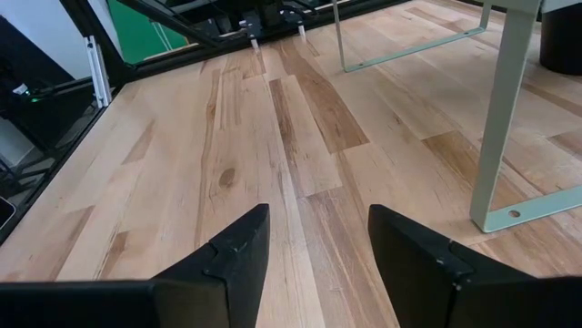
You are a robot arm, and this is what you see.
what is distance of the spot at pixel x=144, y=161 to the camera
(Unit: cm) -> 38.3 cm.
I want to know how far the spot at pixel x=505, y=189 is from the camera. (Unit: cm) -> 22.3 cm.
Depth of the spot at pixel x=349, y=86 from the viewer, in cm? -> 41.1 cm.
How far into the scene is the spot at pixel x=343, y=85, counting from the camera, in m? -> 0.419 m.
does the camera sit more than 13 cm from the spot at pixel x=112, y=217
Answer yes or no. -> Yes.
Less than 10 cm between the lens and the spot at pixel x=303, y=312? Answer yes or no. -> No.
